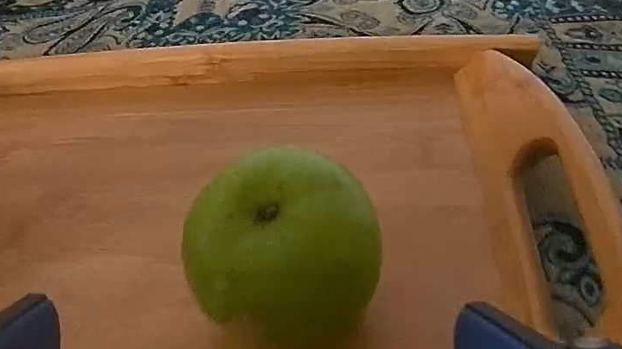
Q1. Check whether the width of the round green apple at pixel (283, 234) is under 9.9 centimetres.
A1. Yes.

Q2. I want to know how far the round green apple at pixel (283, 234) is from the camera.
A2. 16.7 centimetres.

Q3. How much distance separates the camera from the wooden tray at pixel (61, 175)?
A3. 27.6 centimetres.

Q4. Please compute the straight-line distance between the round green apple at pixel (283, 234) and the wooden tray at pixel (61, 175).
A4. 14.4 centimetres.

